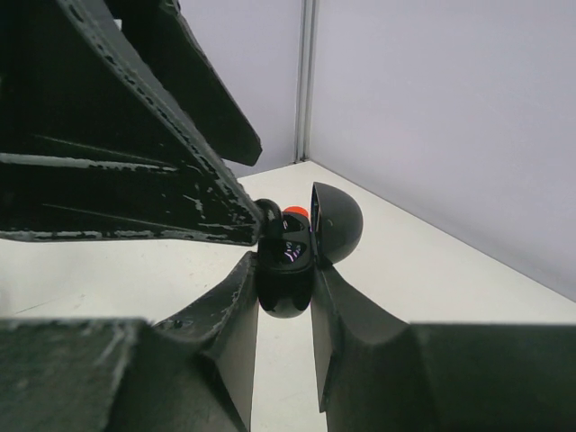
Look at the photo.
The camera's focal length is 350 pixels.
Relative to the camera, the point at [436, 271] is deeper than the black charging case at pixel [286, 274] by 43.5 cm.
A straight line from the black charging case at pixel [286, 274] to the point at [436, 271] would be 49.8 cm long.
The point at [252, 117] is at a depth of 85.1 cm.
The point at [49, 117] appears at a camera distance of 9.3 cm.
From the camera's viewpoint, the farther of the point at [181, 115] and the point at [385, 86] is the point at [385, 86].
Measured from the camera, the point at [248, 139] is 19.0 cm away.
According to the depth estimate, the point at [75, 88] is 9.0 cm from the camera.
